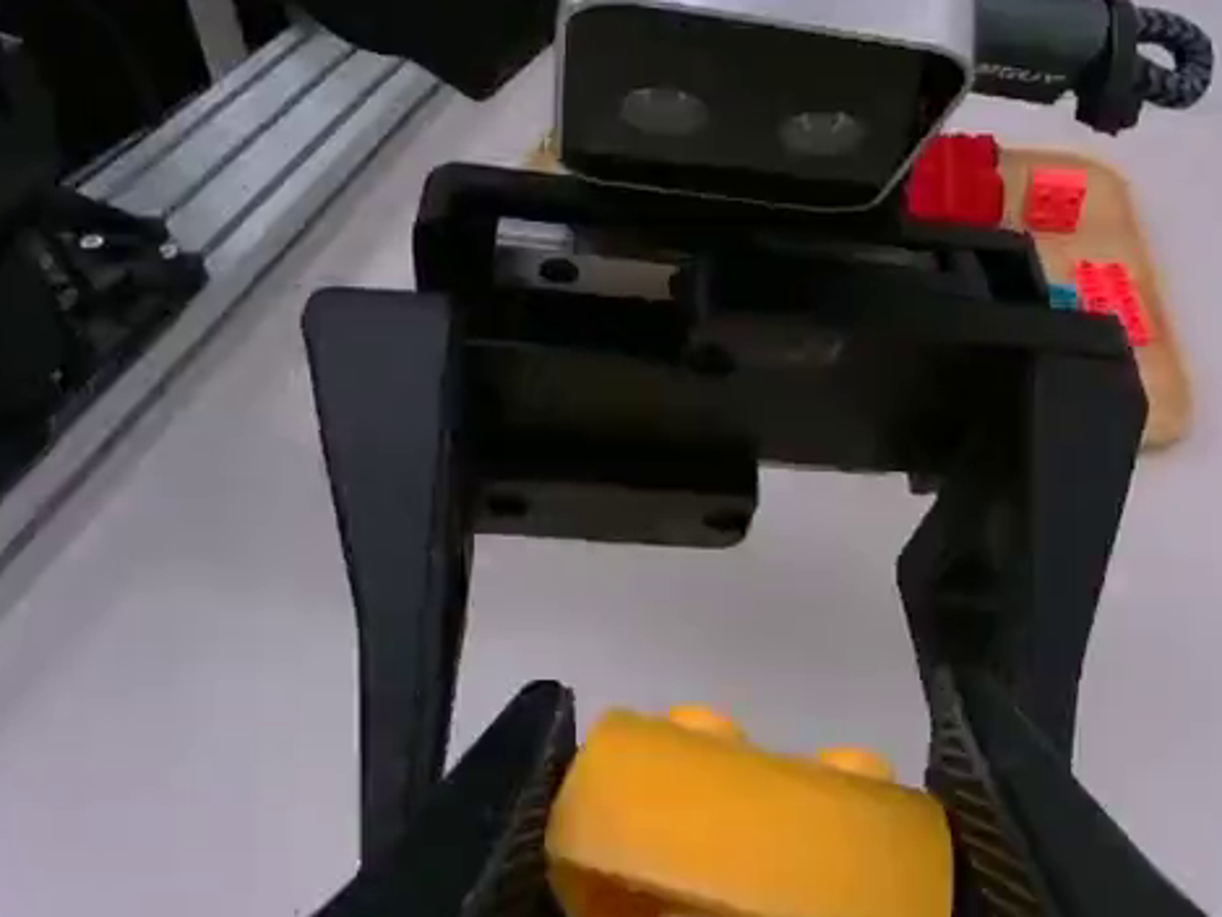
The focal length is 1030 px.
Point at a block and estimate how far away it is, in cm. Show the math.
Location: (749, 840)
Edge pixels: (545, 838), (949, 838)
Size in the image = 949 - 545 = 404 px
Physical size ≈ 3.1 cm
Depth = focal length · physical size / size in the image = 1030 · 3.1 / 404 = 7.9 cm
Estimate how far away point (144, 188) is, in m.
0.563
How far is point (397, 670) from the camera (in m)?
0.120
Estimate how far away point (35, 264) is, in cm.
39.4
